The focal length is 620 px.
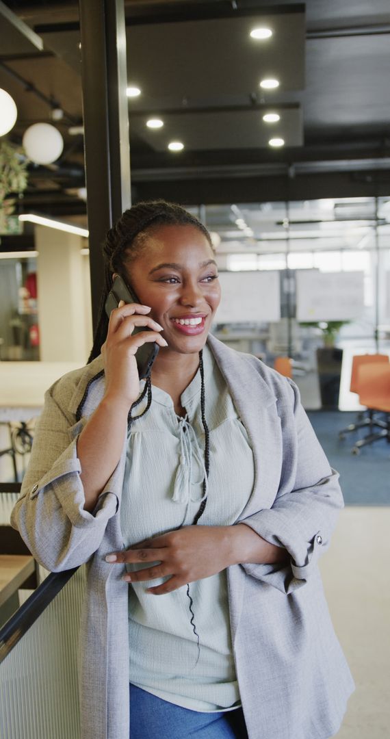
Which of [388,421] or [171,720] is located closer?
[171,720]

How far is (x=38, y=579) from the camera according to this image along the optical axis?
1.88 meters

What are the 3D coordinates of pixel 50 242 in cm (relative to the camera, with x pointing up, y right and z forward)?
(230, -261, 1127)

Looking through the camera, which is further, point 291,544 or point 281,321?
point 281,321

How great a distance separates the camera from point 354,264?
25.4 feet

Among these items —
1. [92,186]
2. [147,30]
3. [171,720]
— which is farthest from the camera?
[147,30]

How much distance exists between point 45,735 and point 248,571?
0.52m

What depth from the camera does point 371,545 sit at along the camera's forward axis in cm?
474

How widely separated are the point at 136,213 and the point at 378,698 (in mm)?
2679

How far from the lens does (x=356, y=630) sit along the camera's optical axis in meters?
3.52

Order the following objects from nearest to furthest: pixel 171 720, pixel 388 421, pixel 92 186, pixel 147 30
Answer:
pixel 171 720 → pixel 92 186 → pixel 147 30 → pixel 388 421

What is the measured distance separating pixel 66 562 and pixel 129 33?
10.3ft

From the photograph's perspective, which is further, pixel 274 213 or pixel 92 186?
pixel 274 213

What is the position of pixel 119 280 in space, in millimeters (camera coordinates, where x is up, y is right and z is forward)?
(190, -162, 1332)

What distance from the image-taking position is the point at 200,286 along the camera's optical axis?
52.7 inches

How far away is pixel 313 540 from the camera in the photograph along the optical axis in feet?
4.45

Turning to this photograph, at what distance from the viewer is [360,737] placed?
8.89 ft

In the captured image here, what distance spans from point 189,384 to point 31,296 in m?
10.8

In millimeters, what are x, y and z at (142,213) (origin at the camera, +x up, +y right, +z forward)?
(348, -116, 1381)

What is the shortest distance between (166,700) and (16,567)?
779 millimetres

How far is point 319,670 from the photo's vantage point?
1390 mm

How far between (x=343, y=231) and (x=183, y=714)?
7.24 meters

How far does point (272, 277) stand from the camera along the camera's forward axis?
7828mm
